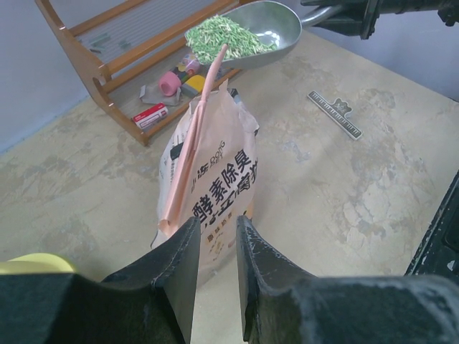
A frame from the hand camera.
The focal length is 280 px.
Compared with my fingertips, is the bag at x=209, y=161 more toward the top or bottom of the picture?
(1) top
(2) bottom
1

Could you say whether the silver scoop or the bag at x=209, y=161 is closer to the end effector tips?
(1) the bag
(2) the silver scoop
1

